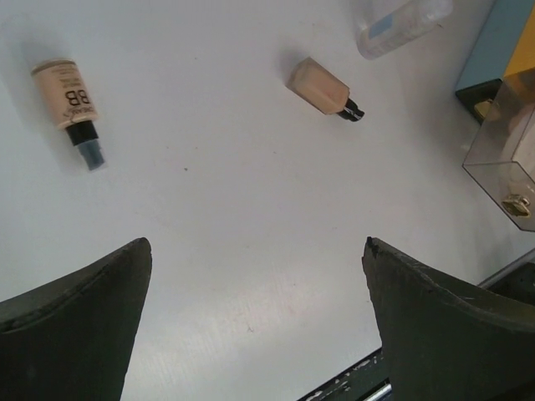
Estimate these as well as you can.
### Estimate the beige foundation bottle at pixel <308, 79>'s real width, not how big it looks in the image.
Around 4.0 centimetres, I'd say.

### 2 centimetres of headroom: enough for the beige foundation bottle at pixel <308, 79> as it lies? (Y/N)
N

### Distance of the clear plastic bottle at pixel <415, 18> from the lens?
The camera is 39.7 centimetres from the clear plastic bottle at pixel <415, 18>.

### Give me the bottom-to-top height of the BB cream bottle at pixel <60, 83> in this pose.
I'd say 3.5 centimetres.

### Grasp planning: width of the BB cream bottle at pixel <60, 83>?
It measures about 3.5 centimetres.

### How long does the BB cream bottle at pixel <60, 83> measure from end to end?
Probably 9.5 centimetres.

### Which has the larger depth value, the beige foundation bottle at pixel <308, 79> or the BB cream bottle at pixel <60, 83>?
That's the beige foundation bottle.

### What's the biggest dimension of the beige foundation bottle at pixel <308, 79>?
Roughly 10.2 centimetres.

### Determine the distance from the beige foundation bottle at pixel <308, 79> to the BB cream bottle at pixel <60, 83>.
approx 24.9 centimetres

